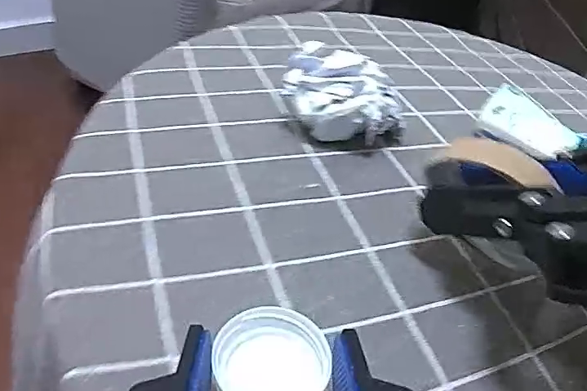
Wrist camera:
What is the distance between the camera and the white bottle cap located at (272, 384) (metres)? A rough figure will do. About 0.12 m from the camera.
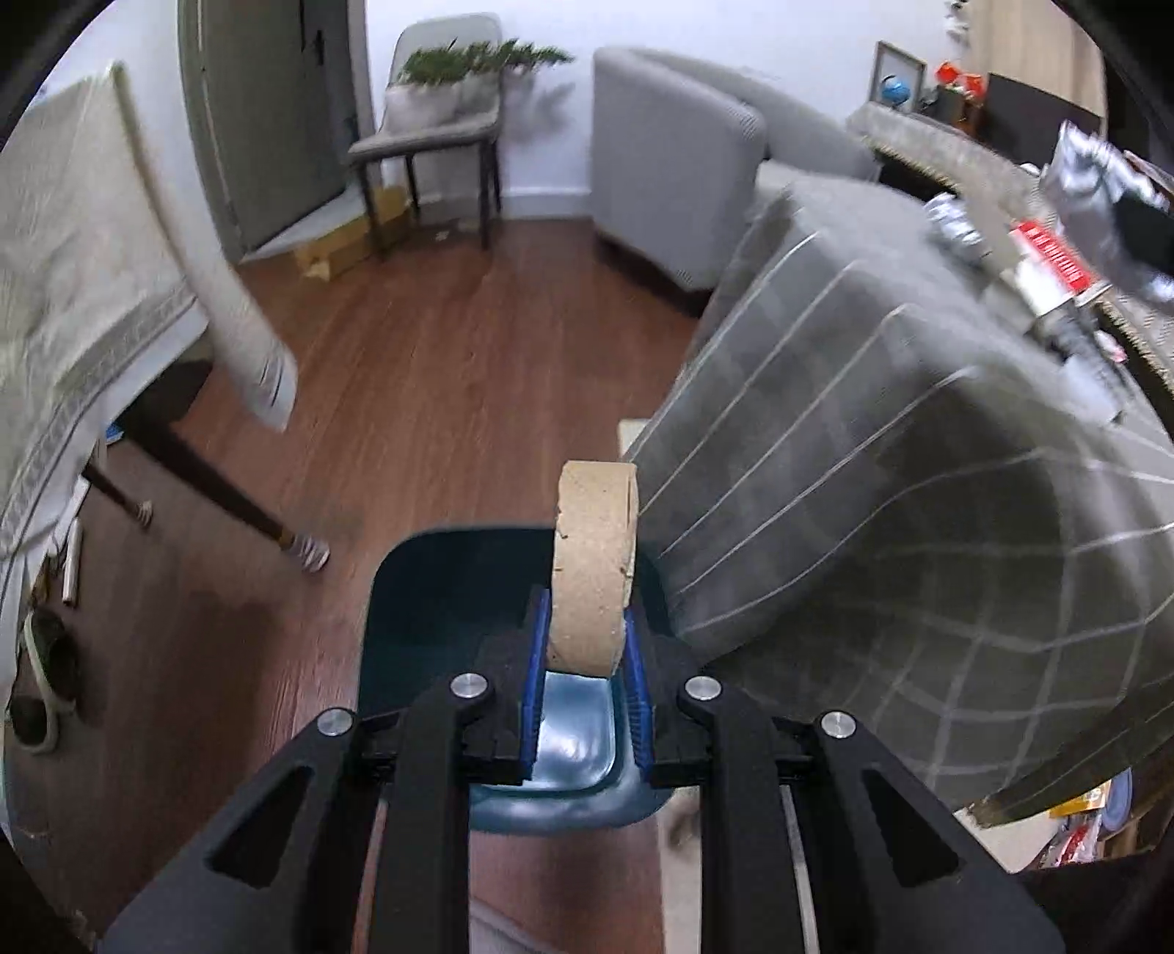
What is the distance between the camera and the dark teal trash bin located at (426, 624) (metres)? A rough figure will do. About 0.40 m from the camera.
